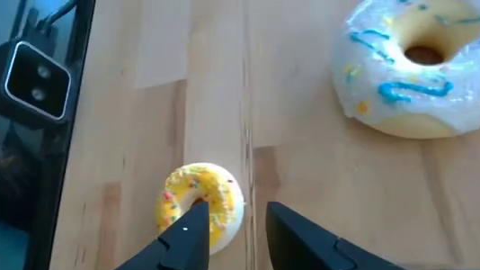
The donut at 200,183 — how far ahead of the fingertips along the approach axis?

Around 1.8 inches forward.

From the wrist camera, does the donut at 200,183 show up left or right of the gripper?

I'm going with left.

